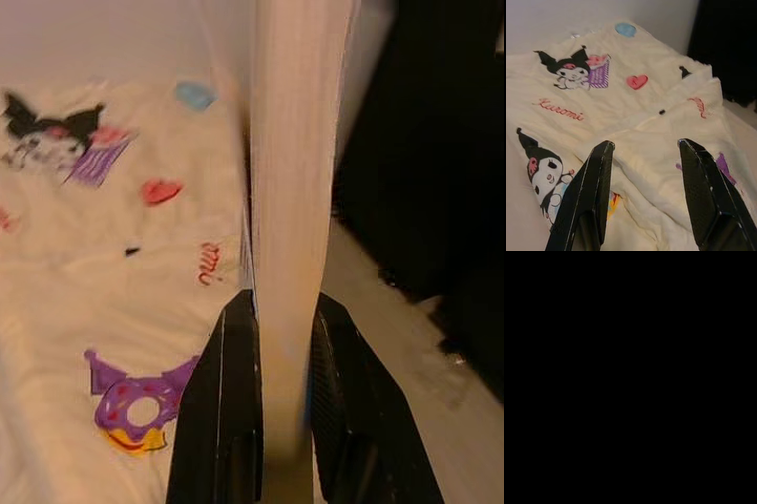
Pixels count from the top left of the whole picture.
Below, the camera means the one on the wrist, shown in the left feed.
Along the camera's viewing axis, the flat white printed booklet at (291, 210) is 0.08 m out.
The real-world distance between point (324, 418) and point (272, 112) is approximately 0.05 m.
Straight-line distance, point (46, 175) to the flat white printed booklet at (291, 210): 0.76 m.
